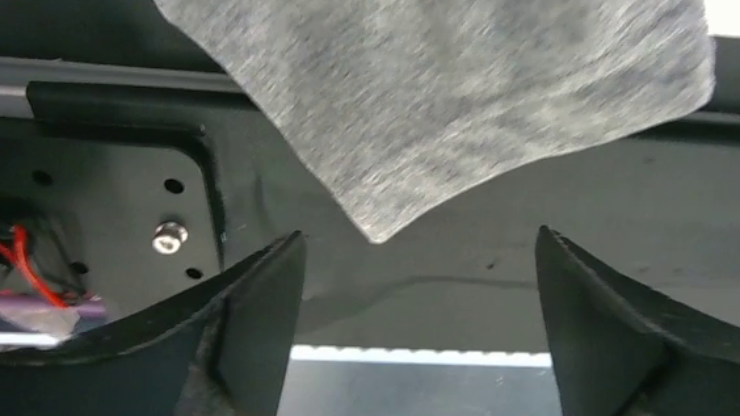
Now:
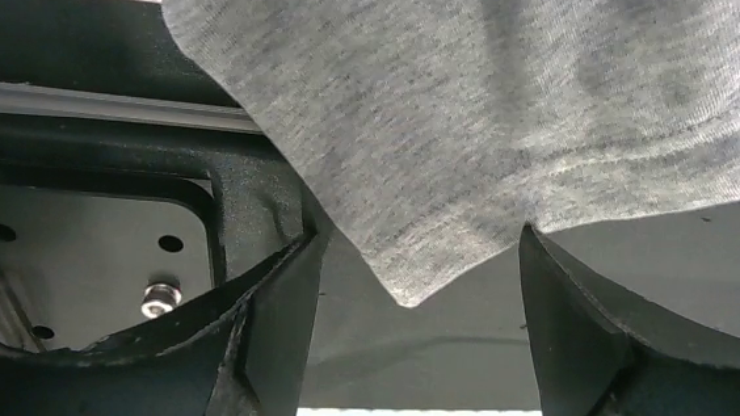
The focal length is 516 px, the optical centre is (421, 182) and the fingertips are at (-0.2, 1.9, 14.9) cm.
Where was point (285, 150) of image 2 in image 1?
[261, 102]
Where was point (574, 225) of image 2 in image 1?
[518, 164]
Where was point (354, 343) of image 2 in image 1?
[340, 282]
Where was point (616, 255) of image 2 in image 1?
[570, 195]
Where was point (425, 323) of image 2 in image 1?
[401, 261]
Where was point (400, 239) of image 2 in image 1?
[364, 180]
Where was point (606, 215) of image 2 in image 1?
[542, 152]
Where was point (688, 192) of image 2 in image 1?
[603, 122]
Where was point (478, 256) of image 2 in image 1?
[436, 197]
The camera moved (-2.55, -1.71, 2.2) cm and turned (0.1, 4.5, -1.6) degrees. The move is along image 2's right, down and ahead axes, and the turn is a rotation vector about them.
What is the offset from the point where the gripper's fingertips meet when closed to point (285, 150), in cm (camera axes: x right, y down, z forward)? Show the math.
Same point in image 1: (261, 102)
Lens distortion: small
Without the rotation = (261, 102) rotated by (-0.1, -4.5, 1.6) degrees = (218, 96)
Parallax in x = 218 - 285 = -67 px
Pixels from centre = 218 - 421 = -203 px
Depth = (focal length * move right - pixels from centre * move ahead) / parallax = (516 * (-2.55) - (-203) * 2.2) / (-67) = (-1315.8 - (-446.6)) / (-67) = -869.2 / (-67) = 13.0 cm
Right of the camera = (x - centre x) * depth / focal length = (285 - 421) * 13.0 / 516 = -3.4 cm
Down from the camera = (y - centre y) * depth / focal length = (150 - 182) * 13.0 / 516 = -0.8 cm
Offset = (right, down, depth) - fingertips = (-3.4, -0.8, 13.0) - (-0.2, 1.9, 14.9) = (-3.2, -2.7, -1.9) cm
Between the fingers? no
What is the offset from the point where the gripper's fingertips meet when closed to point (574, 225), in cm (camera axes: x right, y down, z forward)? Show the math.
Same point in image 1: (518, 164)
Lens distortion: small
Without the rotation = (518, 164) rotated by (-0.1, -4.5, 1.6) degrees = (477, 167)
Parallax in x = 477 - 574 = -97 px
Pixels from centre = 477 - 421 = 56 px
Depth = (focal length * move right - pixels from centre * move ahead) / parallax = (516 * (-2.55) - 56 * 2.2) / (-97) = (-1315.8 - 123.2) / (-97) = -1439 / (-97) = 14.8 cm
Right of the camera = (x - centre x) * depth / focal length = (574 - 421) * 14.8 / 516 = 4.4 cm
Down from the camera = (y - centre y) * depth / focal length = (225 - 182) * 14.8 / 516 = 1.2 cm
Offset = (right, down, depth) - fingertips = (4.4, 1.2, 14.8) - (-0.2, 1.9, 14.9) = (4.6, -0.7, -0.1) cm
Between the fingers? maybe
